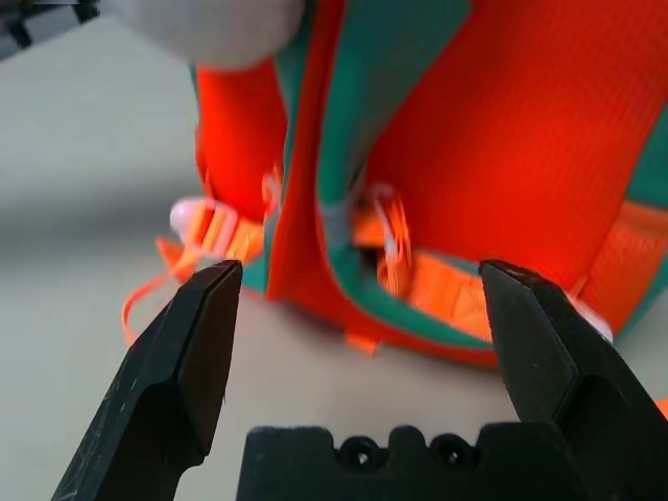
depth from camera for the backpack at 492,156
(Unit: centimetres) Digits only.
16.3

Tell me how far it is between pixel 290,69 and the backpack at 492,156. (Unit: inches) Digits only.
3.4

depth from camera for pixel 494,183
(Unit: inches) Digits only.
6.6

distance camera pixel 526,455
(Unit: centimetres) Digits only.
6.0

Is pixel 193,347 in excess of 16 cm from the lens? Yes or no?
no

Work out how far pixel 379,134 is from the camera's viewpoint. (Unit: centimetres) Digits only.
16.4

